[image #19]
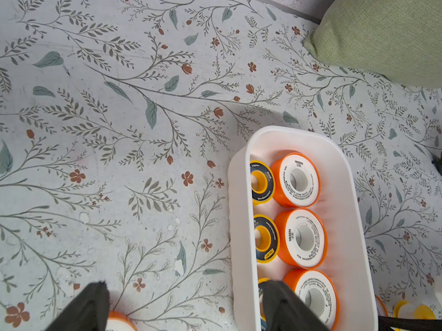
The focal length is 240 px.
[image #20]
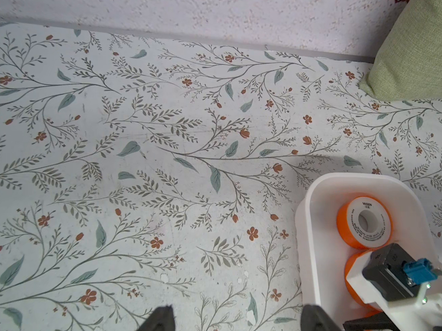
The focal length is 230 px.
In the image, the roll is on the right.
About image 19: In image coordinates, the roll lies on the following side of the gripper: right.
